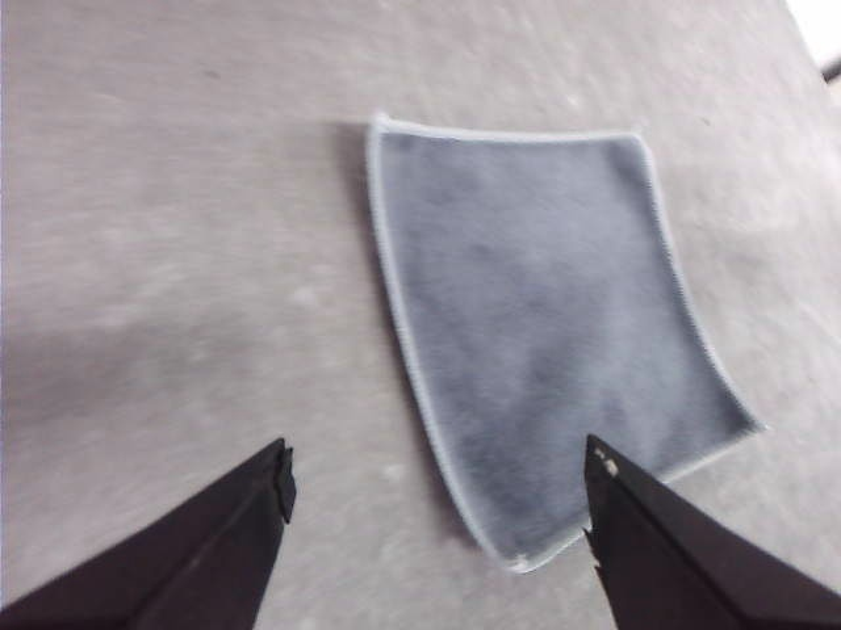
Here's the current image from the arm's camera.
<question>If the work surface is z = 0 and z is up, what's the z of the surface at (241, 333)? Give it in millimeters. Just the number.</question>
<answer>0</answer>
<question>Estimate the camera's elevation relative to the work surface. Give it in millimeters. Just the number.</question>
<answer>241</answer>
